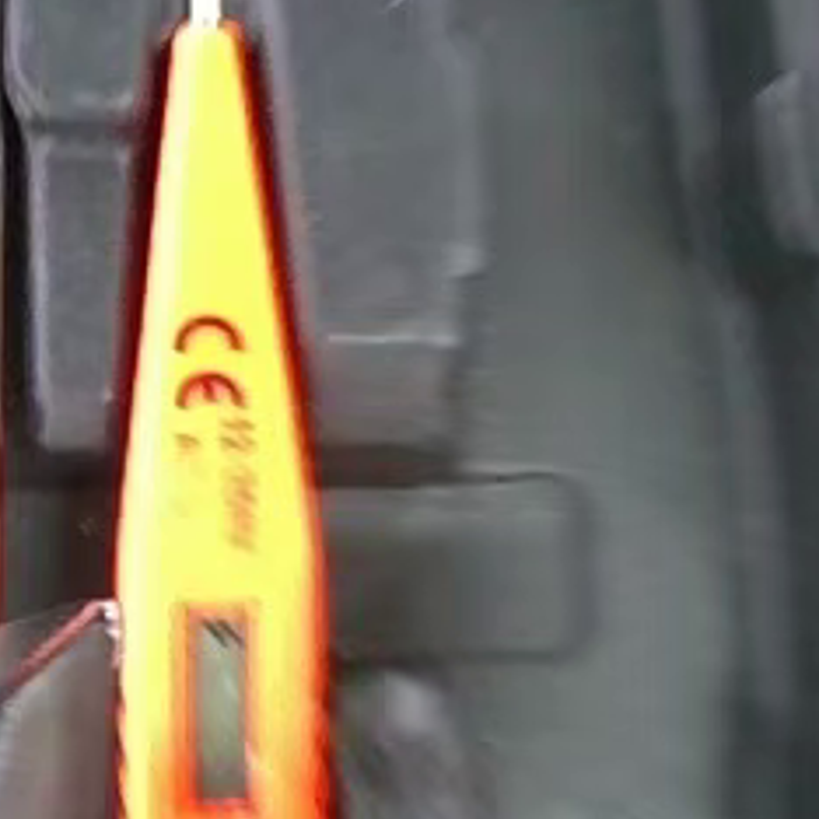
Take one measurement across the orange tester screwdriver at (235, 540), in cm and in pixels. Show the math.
Physical span: about 1.7 cm
Opposite edges: (119, 544), (315, 538)
Apparent span = sqrt((315 - 119)^2 + (544 - 538)^2) = 196 px
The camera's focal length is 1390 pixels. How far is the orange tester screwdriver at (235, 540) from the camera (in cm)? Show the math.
Depth = focal length * physical span / apparent span = 1390 * 1.7 / 196 = 12.1 cm
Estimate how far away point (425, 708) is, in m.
0.125
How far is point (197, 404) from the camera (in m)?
0.118
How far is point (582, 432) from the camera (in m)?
0.145
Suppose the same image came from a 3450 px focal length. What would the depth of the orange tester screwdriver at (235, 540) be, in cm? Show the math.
Depth = focal length * physical span / apparent span = 3450 * 1.7 / 196 = 29.9 cm
